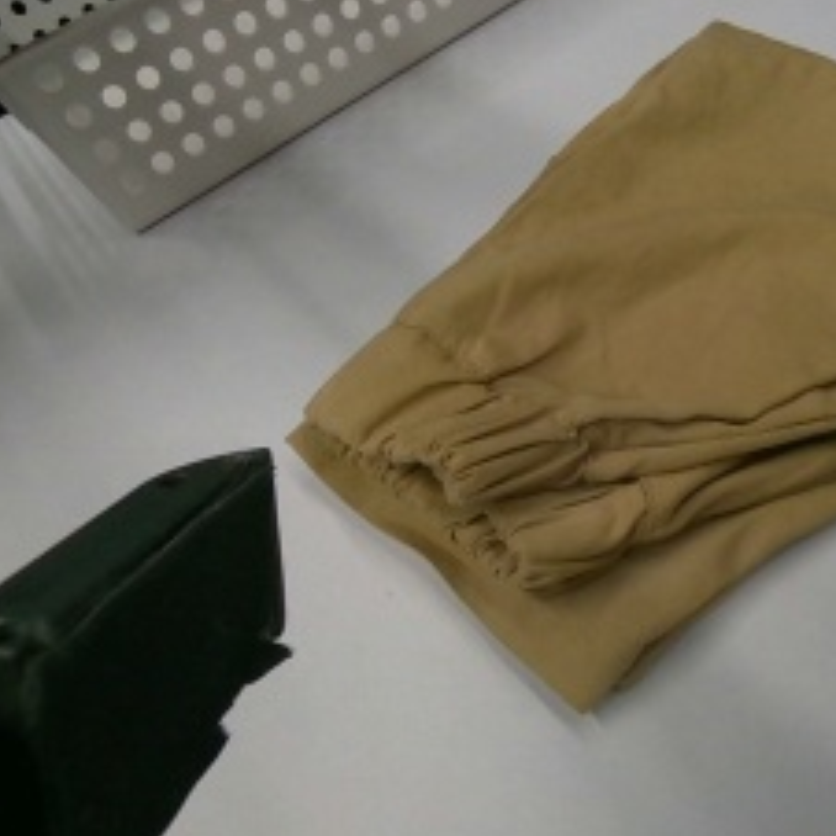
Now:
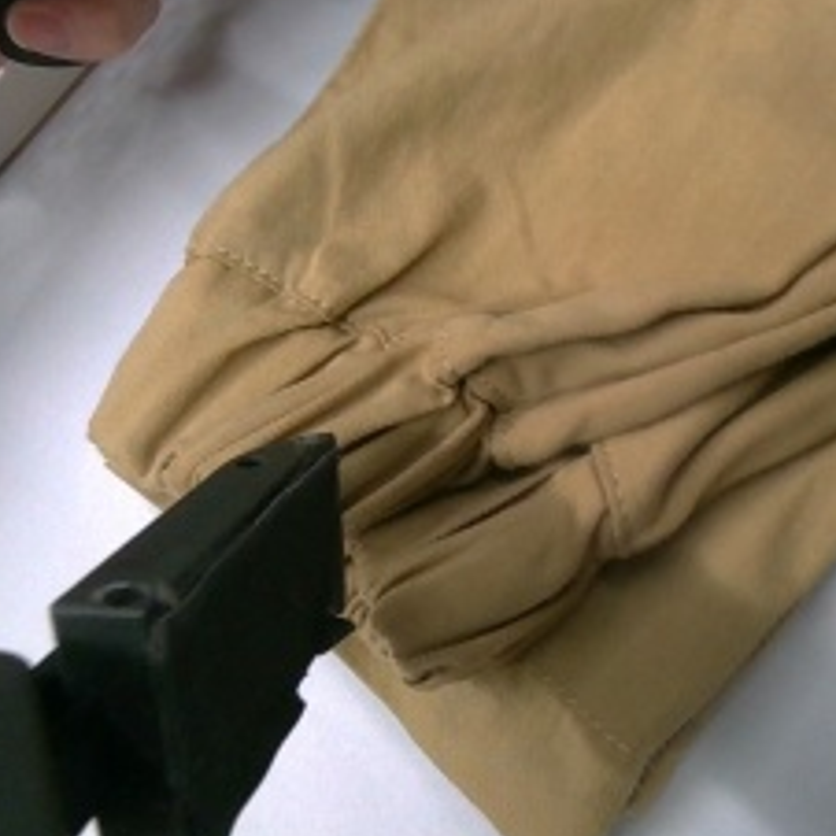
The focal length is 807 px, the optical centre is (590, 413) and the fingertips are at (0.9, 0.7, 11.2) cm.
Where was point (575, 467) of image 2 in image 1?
[630, 487]
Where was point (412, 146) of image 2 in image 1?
[549, 292]
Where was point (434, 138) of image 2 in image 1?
[563, 292]
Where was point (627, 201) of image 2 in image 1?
[670, 354]
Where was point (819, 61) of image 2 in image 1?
[789, 306]
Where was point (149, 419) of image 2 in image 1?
[372, 413]
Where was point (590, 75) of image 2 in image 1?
[660, 280]
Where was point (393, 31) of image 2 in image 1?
[537, 220]
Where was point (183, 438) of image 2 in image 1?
[395, 427]
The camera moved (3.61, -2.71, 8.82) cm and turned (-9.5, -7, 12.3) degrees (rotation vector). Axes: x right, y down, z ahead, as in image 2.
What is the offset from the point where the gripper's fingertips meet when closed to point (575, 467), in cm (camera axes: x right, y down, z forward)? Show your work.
In image 1: (630, 487)
Lens distortion: small
Corrected for the turn = (630, 487) rotated by (9.5, 7, -12.3) degrees = (730, 333)
Shift in x = 730 - 575 = 155 px
Pixels from centre = 730 - 590 = 140 px
Depth = (focal length · move right - pixels from centre · move ahead) / shift = (807 · 3.61 - 140 · 8.82) / 155 = (2913.27 - 1234.8) / 155 = 1678.47 / 155 = 10.8 cm
Right of the camera = (x - centre x) · depth / focal length = (575 - 590) · 10.8 / 807 = -0.2 cm
Down from the camera = (y - centre y) · depth / focal length = (467 - 413) · 10.8 / 807 = 0.7 cm
Offset = (right, down, depth) - fingertips = (-0.2, 0.7, 10.8) - (0.9, 0.7, 11.2) = (-1.1, 0.0, -0.4) cm
Would closing now pinch that exact spot? yes
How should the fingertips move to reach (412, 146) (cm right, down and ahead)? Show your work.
In image 1: (549, 292)
Lens distortion: small
Corrected for the turn = (549, 292) rotated by (9.5, 7, -12.3) degrees = (607, 153)
Shift in x = 607 - 412 = 195 px
Pixels from centre = 607 - 590 = 17 px
Depth = (focal length · move right - pixels from centre · move ahead) / shift = (807 · 3.61 - 17 · 8.82) / 195 = (2913.27 - 149.94) / 195 = 2763.33 / 195 = 14.2 cm
Right of the camera = (x - centre x) · depth / focal length = (412 - 590) · 14.2 / 807 = -3.1 cm
Down from the camera = (y - centre y) · depth / focal length = (146 - 413) · 14.2 / 807 = -4.7 cm
Offset = (right, down, depth) - fingertips = (-3.1, -4.7, 14.2) - (0.9, 0.7, 11.2) = (-4.0, -5.4, 3.0) cm
Would closing now pinch that exact spot? no
